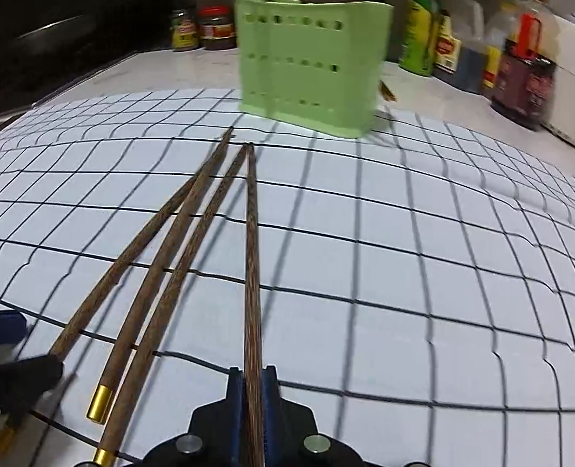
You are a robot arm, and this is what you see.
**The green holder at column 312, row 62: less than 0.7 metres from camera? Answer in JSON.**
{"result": true}

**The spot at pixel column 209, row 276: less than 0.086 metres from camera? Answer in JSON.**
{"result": false}

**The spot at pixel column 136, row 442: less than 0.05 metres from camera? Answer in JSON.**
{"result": false}

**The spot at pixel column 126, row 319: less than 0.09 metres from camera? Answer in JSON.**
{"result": false}

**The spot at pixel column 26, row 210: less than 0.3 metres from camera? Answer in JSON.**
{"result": true}

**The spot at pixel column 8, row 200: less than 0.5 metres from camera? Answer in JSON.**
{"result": true}

